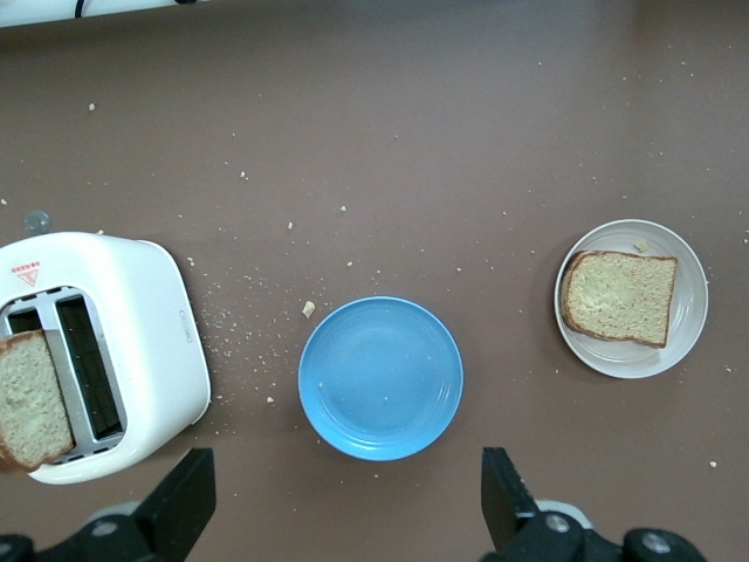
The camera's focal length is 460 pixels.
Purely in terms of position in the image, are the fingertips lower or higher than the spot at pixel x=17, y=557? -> higher
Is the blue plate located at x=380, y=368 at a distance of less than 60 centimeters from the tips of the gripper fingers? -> yes
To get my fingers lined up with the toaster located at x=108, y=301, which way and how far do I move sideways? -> left: 22.7 centimeters
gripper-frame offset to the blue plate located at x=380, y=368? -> right: 1.3 centimeters, then down: 7.4 centimeters, then forward: 39.2 centimeters
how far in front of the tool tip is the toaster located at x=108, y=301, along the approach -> 23.4 centimeters
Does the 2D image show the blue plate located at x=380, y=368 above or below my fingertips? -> above
